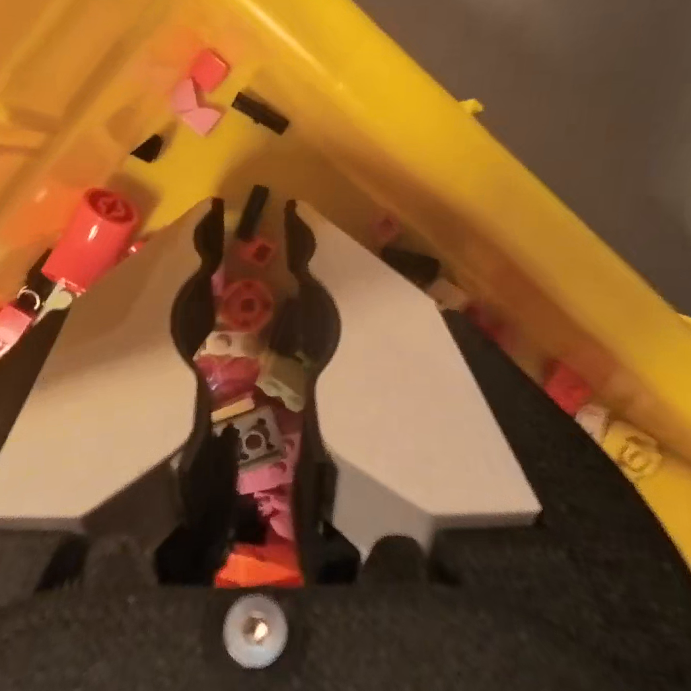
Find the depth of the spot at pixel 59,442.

Approximately 70 millimeters.

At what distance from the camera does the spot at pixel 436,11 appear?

Approximately 144 millimeters.

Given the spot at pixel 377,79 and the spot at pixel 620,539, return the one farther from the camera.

The spot at pixel 377,79.

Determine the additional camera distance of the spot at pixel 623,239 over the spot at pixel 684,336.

Approximately 48 millimeters.

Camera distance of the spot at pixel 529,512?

Approximately 73 millimeters.

